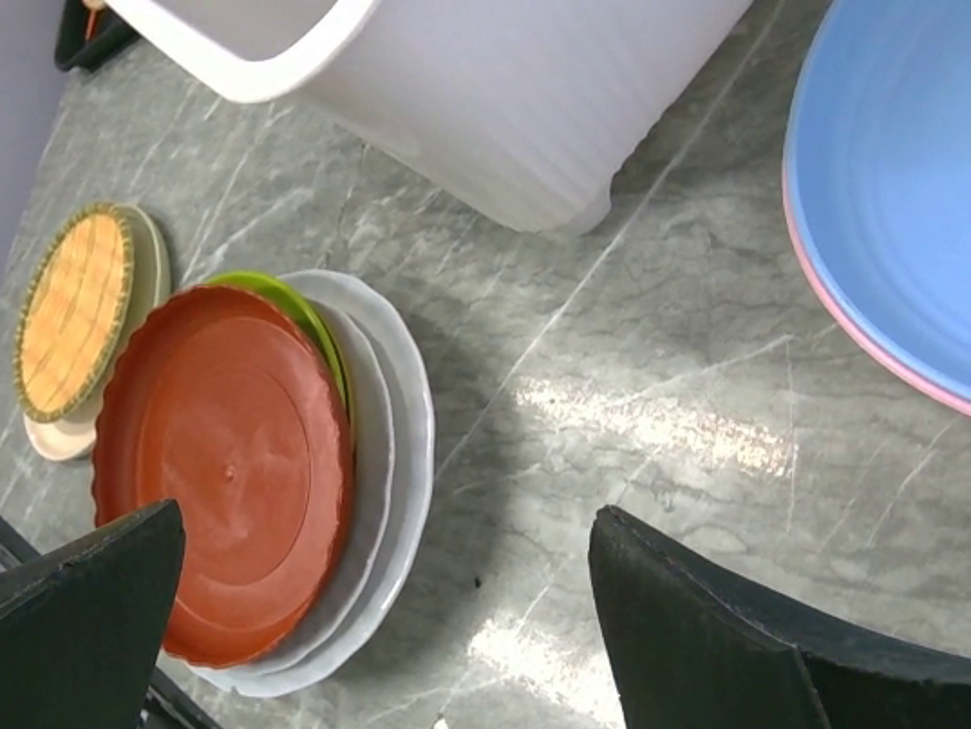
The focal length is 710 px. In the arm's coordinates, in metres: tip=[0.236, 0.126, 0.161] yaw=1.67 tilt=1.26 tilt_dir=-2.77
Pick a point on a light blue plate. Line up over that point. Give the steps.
Light blue plate: pixel (881, 118)
Spot straight below the gripper: (657, 572)
Error right in the picture ~ 0.095 m
Error up in the picture ~ 0.140 m
Picture right, in the arm's axes = (cos(yaw), sin(yaw)) = (cos(1.67), sin(1.67)) = (-0.099, 0.995)
Picture up, in the arm's axes = (-sin(yaw), cos(yaw)) = (-0.995, -0.099)
Move = error right * picture right + error up * picture up = 0.095 * (-0.099, 0.995) + 0.140 * (-0.995, -0.099) = (-0.149, 0.081) m
Goal = tip + move = (0.236, 0.126) + (-0.149, 0.081) = (0.087, 0.207) m
Length of the move = sqrt((-0.149)**2 + 0.081**2) = 0.170 m
Lined up before the move (within 0.02 m)? 0.170 >= 0.02, so no
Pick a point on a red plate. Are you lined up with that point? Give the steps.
Red plate: pixel (221, 420)
Spot straight below the gripper: (657, 572)
Error right in the picture ~ -0.180 m
Error up in the picture ~ 0.077 m
Picture right, in the arm's axes = (cos(yaw), sin(yaw)) = (cos(1.67), sin(1.67)) = (-0.099, 0.995)
Picture up, in the arm's axes = (-sin(yaw), cos(yaw)) = (-0.995, -0.099)
Move = error right * picture right + error up * picture up = -0.180 * (-0.099, 0.995) + 0.077 * (-0.995, -0.099) = (-0.059, -0.187) m
Goal = tip + move = (0.236, 0.126) + (-0.059, -0.187) = (0.177, -0.061) m
Length of the move = sqrt((-0.059)**2 + (-0.187)**2) = 0.196 m
Lined up (within 0.02 m)? 0.196 >= 0.02, so no
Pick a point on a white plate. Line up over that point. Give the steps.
White plate: pixel (346, 293)
Spot straight below the gripper: (657, 572)
Error right in the picture ~ -0.119 m
Error up in the picture ~ 0.133 m
Picture right, in the arm's axes = (cos(yaw), sin(yaw)) = (cos(1.67), sin(1.67)) = (-0.099, 0.995)
Picture up, in the arm's axes = (-sin(yaw), cos(yaw)) = (-0.995, -0.099)
Move = error right * picture right + error up * picture up = -0.119 * (-0.099, 0.995) + 0.133 * (-0.995, -0.099) = (-0.121, -0.132) m
Goal = tip + move = (0.236, 0.126) + (-0.121, -0.132) = (0.115, -0.006) m
Length of the move = sqrt((-0.121)**2 + (-0.132)**2) = 0.179 m
Lined up before the move (within 0.02 m)? 0.179 >= 0.02, so no
